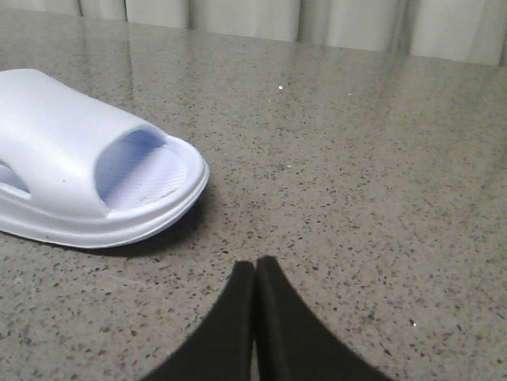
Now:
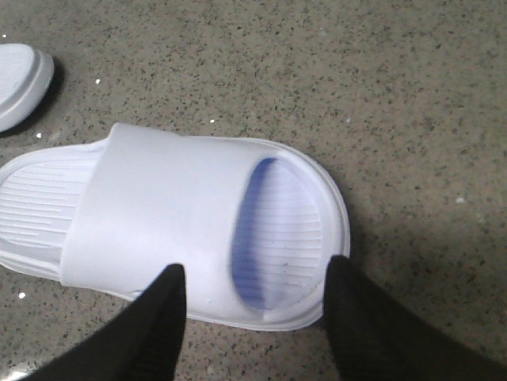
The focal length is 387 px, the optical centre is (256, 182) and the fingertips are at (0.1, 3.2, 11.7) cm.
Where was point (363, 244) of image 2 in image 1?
[214, 215]
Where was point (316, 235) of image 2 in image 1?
[179, 180]
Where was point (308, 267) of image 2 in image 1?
[164, 192]
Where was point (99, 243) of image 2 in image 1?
out of view
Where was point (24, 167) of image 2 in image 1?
out of view
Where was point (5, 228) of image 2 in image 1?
out of view
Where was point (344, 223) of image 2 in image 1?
[204, 175]
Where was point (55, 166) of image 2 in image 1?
out of view
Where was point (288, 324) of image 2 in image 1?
[128, 231]
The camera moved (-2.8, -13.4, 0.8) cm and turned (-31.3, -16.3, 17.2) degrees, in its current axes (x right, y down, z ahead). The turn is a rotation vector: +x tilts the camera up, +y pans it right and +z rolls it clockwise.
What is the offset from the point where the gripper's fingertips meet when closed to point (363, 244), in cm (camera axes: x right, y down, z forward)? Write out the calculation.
Match in image 1: (214, 215)
Lens distortion: small
Corrected for the turn = (214, 215) rotated by (31.3, 16.3, -17.2) degrees = (305, -15)
Parallax in y = -15 − 244 = -259 px
Pixels from centre = -15 − 182 = -197 px
Depth = (focal length × move down − pixels from centre × move ahead) ÷ parallax = (387 × (-13.4) − (-197) × 0.8) ÷ (-259) = (-5185.8 − (-157.6)) ÷ (-259) = -5028.2 ÷ (-259) = 19.4 cm
Right of the camera = (x − centre x) × depth ÷ focal length = (363 − 256) × 19.4 ÷ 387 = 5.4 cm
Down from the camera = (y − centre y) × depth ÷ focal length = (244 − 182) × 19.4 ÷ 387 = 3.1 cm
From the fingertips = (right, down, depth) − fingertips = (5.4, 3.1, 19.4) − (0.1, 3.2, 11.7) = (5.3, -0.1, 7.7) cm
Between the fingers? no
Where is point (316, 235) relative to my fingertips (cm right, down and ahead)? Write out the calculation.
Match in image 1: (179, 180)
Lens distortion: small
Corrected for the turn = (179, 180) rotated by (31.3, 16.3, -17.2) degrees = (256, -41)
Parallax in y = -41 − 235 = -276 px
Pixels from centre = -41 − 182 = -223 px
Depth = (focal length × move down − pixels from centre × move ahead) ÷ parallax = (387 × (-13.4) − (-223) × 0.8) ÷ (-276) = (-5185.8 − (-178.4)) ÷ (-276) = -5007.4 ÷ (-276) = 18.1 cm
Right of the camera = (x − centre x) × depth ÷ focal length = (316 − 256) × 18.1 ÷ 387 = 2.8 cm
Down from the camera = (y − centre y) × depth ÷ focal length = (235 − 182) × 18.1 ÷ 387 = 2.5 cm
From the fingertips = (right, down, depth) − fingertips = (2.8, 2.5, 18.1) − (0.1, 3.2, 11.7) = (2.7, -0.7, 6.4) cm
Between the fingers? no
